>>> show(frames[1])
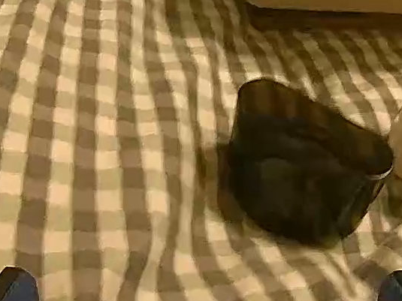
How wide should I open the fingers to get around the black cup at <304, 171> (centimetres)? About 6.8 centimetres
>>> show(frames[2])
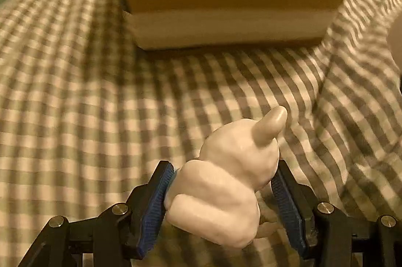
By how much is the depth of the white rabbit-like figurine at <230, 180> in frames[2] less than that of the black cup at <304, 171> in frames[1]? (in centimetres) 9.2 centimetres
